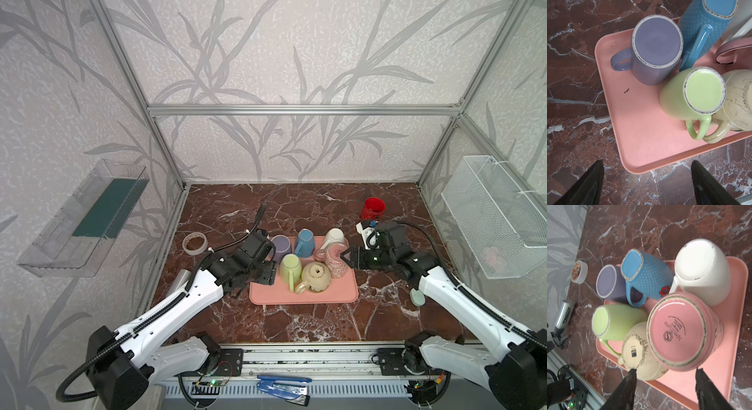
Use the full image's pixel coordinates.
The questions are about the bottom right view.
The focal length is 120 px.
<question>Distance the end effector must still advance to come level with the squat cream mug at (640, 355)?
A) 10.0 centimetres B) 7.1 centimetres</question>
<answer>B) 7.1 centimetres</answer>
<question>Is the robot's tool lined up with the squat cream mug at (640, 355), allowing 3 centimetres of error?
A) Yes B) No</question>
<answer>B) No</answer>
